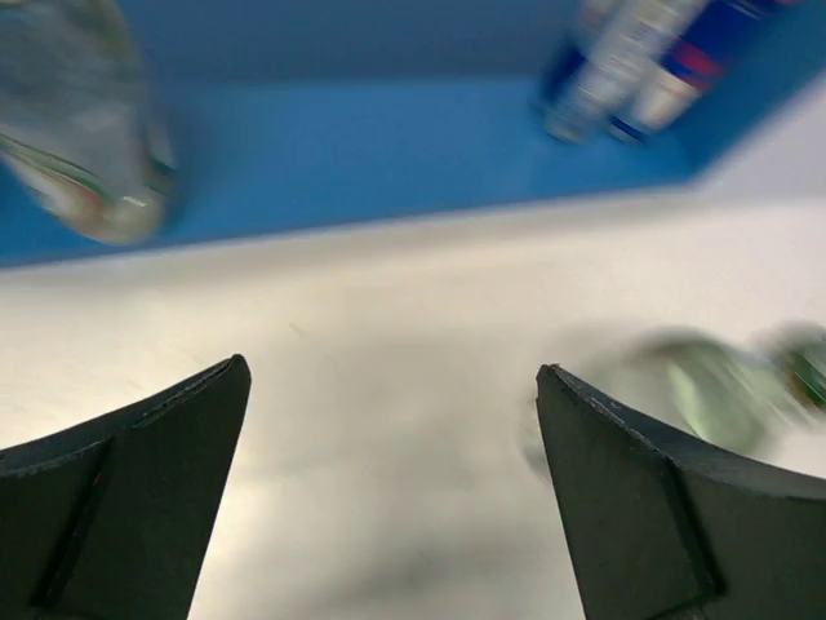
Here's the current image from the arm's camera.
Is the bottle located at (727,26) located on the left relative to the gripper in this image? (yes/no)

no

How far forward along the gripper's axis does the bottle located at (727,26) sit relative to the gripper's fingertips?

23.9cm from the fingertips.

